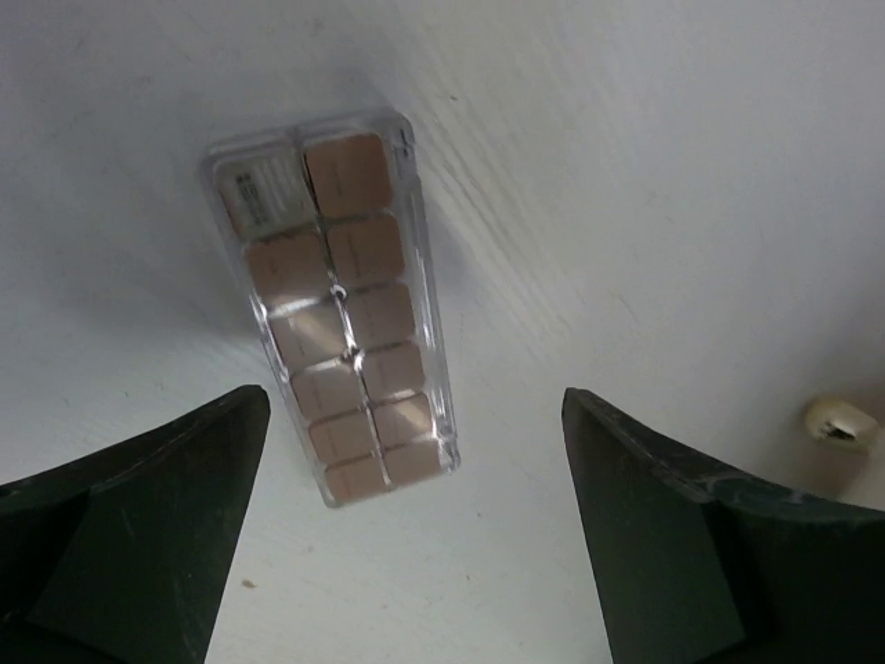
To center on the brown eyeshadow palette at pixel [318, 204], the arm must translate left.
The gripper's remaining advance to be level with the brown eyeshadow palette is 22 mm.
